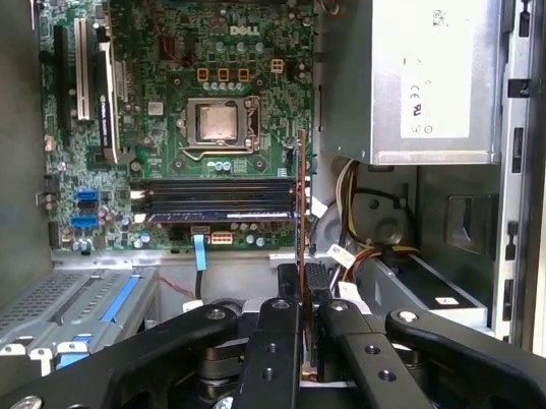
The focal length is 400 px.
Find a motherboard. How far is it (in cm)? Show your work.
Pixel: (179, 103)
Opposite edges: (43, 108), (313, 106)
Size in the image = √((313 - 43)² + (108 - 106)²) = 270 px
Real size ≈ 24.5 cm
Distance = focal length · real size / size in the image = 400 · 24.5 / 270 = 36.3 cm
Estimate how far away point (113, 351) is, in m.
0.09
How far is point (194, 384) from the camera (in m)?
0.10
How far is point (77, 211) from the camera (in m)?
0.37
